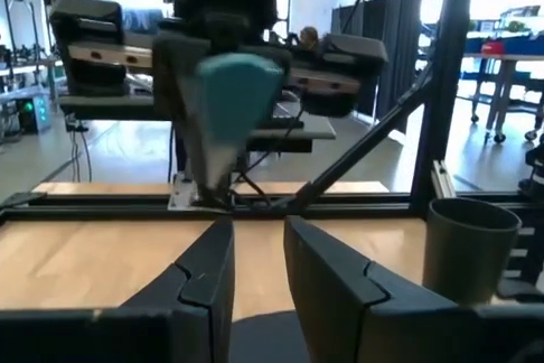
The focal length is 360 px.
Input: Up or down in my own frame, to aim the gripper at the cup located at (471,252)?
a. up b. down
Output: b
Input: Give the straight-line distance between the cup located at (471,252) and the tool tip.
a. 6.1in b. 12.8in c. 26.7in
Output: b
